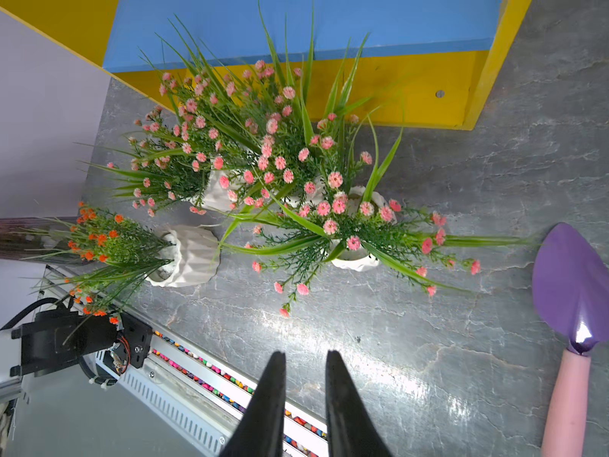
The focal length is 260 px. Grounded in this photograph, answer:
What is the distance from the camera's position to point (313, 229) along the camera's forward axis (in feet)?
0.74

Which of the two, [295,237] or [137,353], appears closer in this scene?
[295,237]

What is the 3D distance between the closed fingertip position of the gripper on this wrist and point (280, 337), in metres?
0.30

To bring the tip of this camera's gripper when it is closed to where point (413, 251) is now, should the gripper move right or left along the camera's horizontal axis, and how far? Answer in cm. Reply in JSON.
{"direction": "right", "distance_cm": 9.0}

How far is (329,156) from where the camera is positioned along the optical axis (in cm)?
20.9

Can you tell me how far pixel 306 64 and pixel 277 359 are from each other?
0.24m

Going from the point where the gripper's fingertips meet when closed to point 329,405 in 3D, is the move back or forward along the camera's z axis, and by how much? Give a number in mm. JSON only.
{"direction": "back", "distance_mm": 20}

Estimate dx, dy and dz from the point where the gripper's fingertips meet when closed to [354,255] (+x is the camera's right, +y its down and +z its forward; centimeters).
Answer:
(5.3, -2.2, 17.2)

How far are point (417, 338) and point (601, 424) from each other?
0.524ft

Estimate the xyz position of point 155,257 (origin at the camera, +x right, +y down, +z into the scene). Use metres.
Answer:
(-0.208, 0.037, 0.357)

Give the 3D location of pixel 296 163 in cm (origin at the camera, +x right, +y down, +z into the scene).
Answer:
(-0.7, -5.5, 22.8)

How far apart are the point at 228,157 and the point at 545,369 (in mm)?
365

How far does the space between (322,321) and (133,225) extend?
0.865 ft

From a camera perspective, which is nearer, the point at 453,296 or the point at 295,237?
the point at 295,237

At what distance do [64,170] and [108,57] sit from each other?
391mm

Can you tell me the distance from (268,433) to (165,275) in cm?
38.2

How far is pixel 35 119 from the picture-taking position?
1.788 feet

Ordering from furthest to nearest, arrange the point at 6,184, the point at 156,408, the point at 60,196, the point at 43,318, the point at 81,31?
1. the point at 60,196
2. the point at 6,184
3. the point at 156,408
4. the point at 43,318
5. the point at 81,31

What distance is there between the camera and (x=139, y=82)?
40.5 cm

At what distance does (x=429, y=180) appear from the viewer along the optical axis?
0.31 meters

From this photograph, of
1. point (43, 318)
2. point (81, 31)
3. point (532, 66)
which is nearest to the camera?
point (532, 66)

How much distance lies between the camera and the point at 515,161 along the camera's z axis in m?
0.28

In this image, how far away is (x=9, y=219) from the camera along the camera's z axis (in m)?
0.46

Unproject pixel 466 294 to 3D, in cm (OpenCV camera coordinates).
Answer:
(18.2, 6.8, 29.0)

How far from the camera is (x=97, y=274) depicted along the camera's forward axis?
0.30 metres

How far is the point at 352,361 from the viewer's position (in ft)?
1.09
